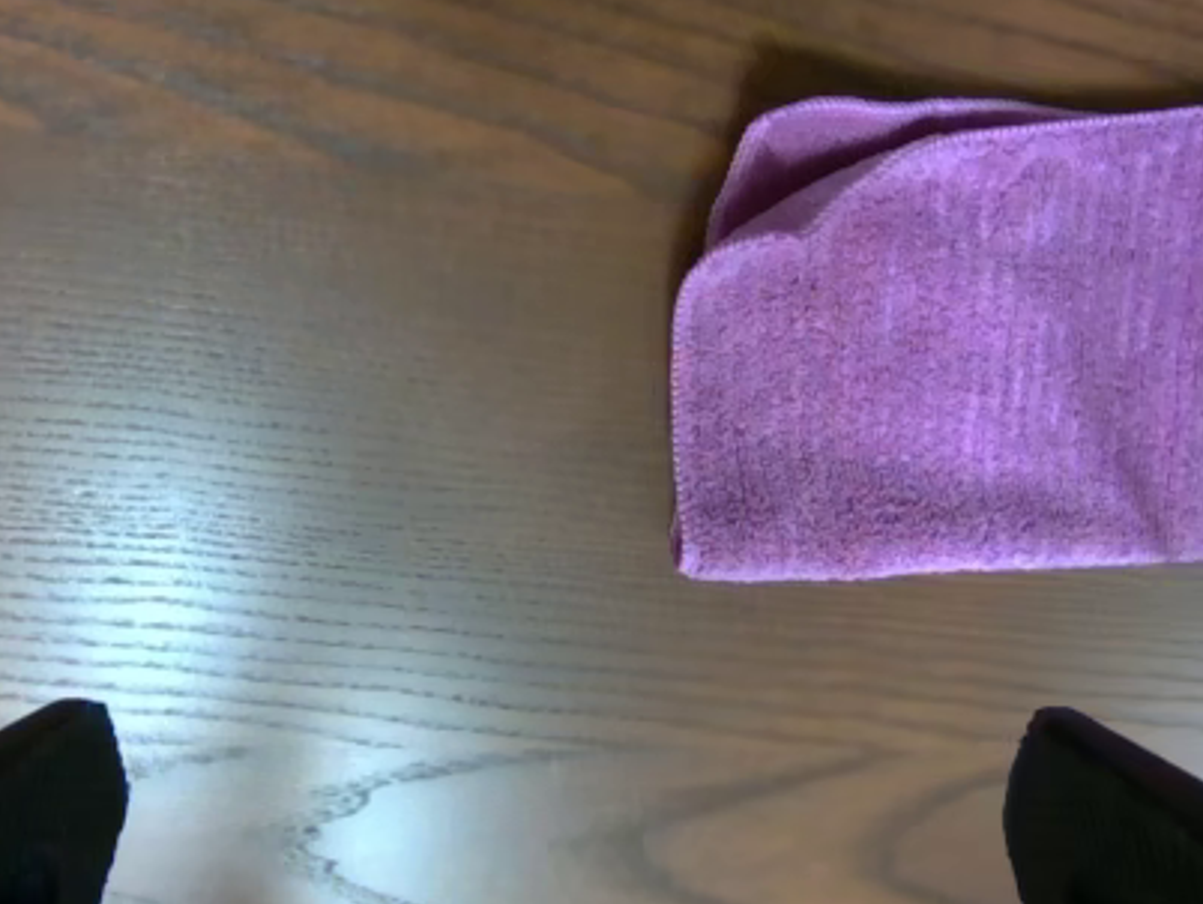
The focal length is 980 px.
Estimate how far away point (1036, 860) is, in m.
0.091
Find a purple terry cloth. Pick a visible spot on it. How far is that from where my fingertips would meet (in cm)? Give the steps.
Where the fingertips would meet: pixel (546, 752), depth ≈ 9.5 cm
Purple terry cloth: pixel (1042, 318), depth ≈ 30.1 cm
Forward = object depth - fingertip depth = 30.1 - 9.5 = 20.6 cm
Right of the fingertips ≈ 15.2 cm
Down from the fingertips ≈ -6.2 cm
Straight-line distance = √(forward² + right² + down²) = √(20.6² + 15.2² + (-6.2)²) = 26.3 cm
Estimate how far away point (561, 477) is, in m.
0.300
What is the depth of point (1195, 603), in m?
0.352
